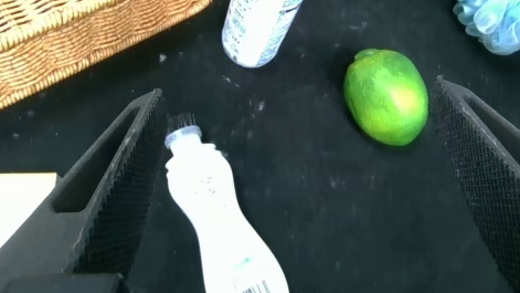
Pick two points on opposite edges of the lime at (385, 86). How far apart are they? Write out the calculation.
Actual size ≈ 7.5 cm
Endpoints: (385, 50), (385, 143)
Size in the image = 143 - 50 = 93 px
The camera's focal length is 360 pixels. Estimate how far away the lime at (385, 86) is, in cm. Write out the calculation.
Distance = focal length * actual size / size in the image = 360 * 7.5 / 93 = 29.0 cm
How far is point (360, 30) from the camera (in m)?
0.362
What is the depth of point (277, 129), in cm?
29.6
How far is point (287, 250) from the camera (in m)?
0.260
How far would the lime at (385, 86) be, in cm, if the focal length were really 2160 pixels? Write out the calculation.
Distance = focal length * actual size / size in the image = 2160 * 7.5 / 93 = 174.2 cm
